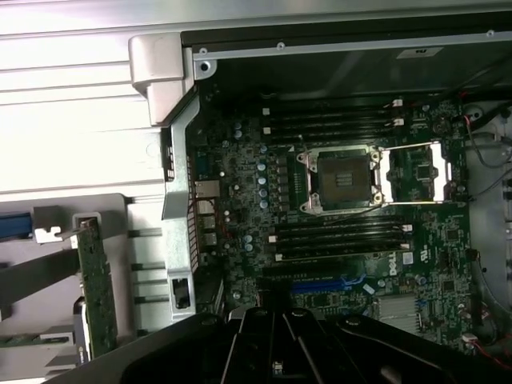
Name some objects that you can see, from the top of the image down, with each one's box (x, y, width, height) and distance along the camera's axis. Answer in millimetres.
1. green circuit board: [191, 102, 280, 248], 359 mm
2. black RAM slot: [271, 118, 122, 14], 350 mm
3. black RAM slot: [270, 124, 124, 14], 350 mm
4. black RAM slot: [264, 130, 129, 15], 350 mm
5. green circuit board: [77, 218, 40, 140], 311 mm
6. black RAM slot: [275, 230, 128, 16], 352 mm
7. black RAM slot: [279, 242, 125, 19], 348 mm
8. green circuit board: [0, 334, 70, 14], 351 mm

